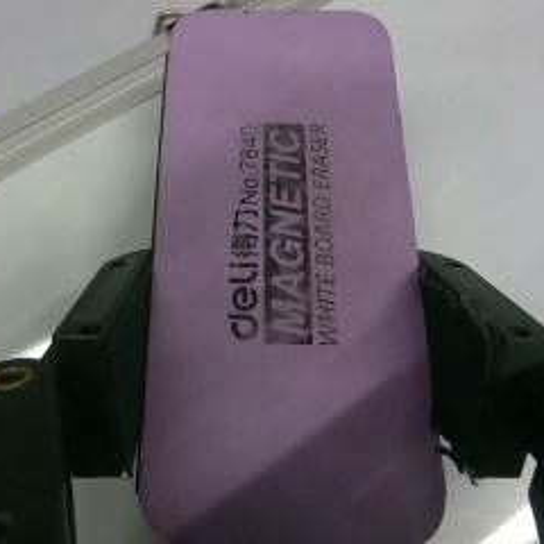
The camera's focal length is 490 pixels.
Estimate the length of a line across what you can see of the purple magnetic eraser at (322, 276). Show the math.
Actual span ~ 4.5 cm
Edge pixels: (155, 276), (415, 276)
Span in the image = 415 - 155 = 260 px
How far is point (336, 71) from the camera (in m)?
0.10
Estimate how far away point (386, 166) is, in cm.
9.2
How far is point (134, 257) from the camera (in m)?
0.09
